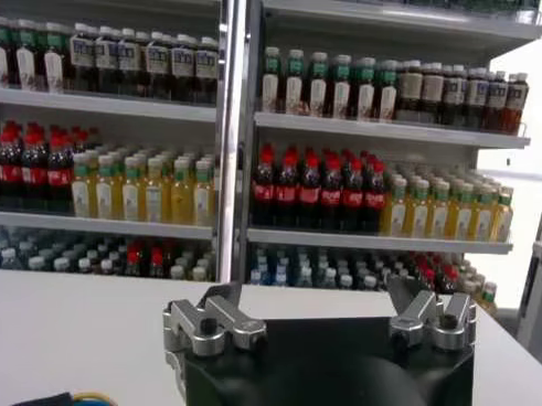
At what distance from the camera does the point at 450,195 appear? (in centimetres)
117.1

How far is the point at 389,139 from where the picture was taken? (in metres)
1.429

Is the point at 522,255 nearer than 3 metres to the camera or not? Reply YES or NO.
YES

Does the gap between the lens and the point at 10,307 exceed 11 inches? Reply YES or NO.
YES

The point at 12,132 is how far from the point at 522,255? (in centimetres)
214.5

